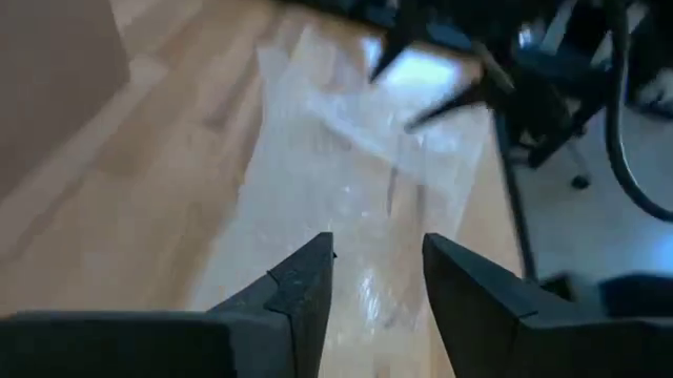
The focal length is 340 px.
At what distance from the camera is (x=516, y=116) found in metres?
0.238

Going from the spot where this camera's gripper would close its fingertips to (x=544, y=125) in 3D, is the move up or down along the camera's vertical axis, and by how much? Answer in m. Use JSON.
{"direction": "up", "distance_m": 0.065}

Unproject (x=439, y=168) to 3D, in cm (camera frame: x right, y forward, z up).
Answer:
(11.6, 39.5, 2.9)

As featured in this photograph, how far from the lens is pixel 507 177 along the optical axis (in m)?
0.409

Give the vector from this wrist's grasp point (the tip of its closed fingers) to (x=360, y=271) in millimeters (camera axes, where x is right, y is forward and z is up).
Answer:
(8, 188, -49)

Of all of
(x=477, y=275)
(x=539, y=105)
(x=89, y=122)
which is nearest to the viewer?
(x=477, y=275)

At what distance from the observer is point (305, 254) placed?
88mm

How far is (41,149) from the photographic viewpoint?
28.6 centimetres

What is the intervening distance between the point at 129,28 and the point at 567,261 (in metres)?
1.301

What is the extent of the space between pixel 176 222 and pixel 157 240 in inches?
0.84

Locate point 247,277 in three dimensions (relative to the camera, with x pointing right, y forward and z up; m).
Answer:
(-0.073, 0.272, -0.068)

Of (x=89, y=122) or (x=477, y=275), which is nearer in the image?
(x=477, y=275)

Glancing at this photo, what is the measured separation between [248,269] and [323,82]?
266mm

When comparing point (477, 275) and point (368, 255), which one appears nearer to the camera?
point (477, 275)

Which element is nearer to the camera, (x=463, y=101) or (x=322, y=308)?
(x=322, y=308)

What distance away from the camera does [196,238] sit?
0.281m

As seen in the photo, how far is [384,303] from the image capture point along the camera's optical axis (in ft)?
0.937

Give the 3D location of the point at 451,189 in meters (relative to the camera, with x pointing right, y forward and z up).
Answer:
(0.125, 0.379, 0.004)

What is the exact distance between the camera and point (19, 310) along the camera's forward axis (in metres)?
0.224

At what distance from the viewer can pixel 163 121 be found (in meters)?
0.344

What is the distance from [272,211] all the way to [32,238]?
0.590 feet

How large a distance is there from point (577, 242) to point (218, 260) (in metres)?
1.295

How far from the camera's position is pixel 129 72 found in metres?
0.365

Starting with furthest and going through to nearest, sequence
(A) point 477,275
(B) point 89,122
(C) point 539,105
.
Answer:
(B) point 89,122 → (C) point 539,105 → (A) point 477,275

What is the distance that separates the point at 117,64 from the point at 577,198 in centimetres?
150.0

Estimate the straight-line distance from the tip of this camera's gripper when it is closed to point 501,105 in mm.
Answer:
189

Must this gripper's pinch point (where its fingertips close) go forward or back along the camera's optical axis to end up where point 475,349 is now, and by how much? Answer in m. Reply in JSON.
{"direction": "back", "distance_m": 0.045}
